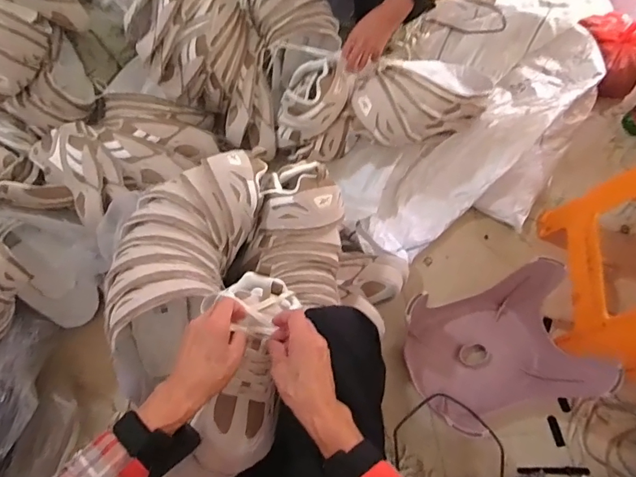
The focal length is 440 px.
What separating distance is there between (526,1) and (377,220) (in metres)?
0.667

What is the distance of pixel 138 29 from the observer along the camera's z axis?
91.8cm

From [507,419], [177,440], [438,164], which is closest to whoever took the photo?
[177,440]

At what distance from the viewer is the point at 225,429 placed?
478mm

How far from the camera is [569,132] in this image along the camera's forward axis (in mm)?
1120

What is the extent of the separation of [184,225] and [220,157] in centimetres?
13.0

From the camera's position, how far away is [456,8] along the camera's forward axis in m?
1.149

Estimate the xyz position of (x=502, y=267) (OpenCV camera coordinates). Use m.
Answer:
(0.430, 0.070, 1.076)

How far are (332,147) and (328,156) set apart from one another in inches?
0.97

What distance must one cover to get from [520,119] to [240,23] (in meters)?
0.642

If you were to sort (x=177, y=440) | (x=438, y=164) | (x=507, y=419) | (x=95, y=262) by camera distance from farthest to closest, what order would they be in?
1. (x=438, y=164)
2. (x=507, y=419)
3. (x=95, y=262)
4. (x=177, y=440)

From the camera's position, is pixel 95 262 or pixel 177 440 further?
pixel 95 262

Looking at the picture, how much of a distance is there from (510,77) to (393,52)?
0.927ft

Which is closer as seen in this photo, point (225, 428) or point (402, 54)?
point (225, 428)

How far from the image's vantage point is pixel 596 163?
3.860ft

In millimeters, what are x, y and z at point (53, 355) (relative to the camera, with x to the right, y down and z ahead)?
(-528, 232, 831)

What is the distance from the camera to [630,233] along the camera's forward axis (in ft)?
3.572

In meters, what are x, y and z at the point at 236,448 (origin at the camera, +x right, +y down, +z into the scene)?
(-0.092, 0.232, 0.474)

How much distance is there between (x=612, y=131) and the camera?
48.02 inches

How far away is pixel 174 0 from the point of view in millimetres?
836

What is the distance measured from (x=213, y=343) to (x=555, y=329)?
82.2 cm

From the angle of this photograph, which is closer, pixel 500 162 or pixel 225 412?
pixel 225 412

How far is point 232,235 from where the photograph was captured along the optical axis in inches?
26.61
